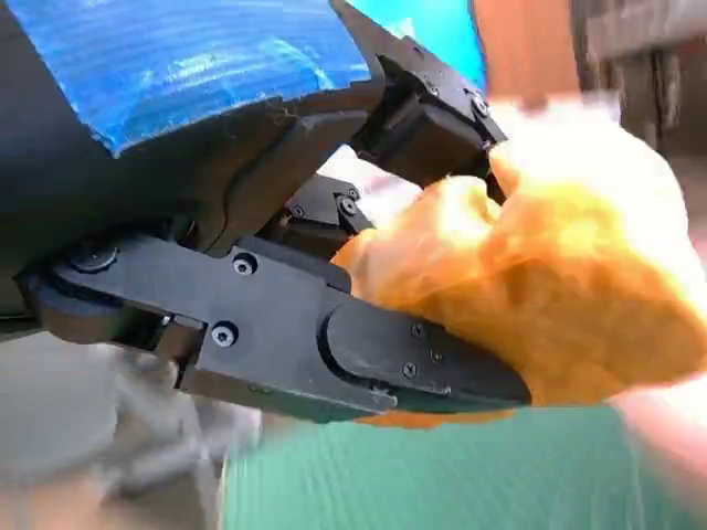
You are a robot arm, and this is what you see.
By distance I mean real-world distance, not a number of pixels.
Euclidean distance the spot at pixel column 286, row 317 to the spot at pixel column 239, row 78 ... 1.5 inches
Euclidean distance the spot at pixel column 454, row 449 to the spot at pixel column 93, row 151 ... 12.3 inches
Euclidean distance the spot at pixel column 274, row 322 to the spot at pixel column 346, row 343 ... 0.5 inches
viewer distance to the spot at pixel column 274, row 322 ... 2.8 inches
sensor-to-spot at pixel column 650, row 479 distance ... 9.5 inches
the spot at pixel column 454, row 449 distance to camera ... 12.1 inches
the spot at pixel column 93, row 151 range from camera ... 2.0 inches
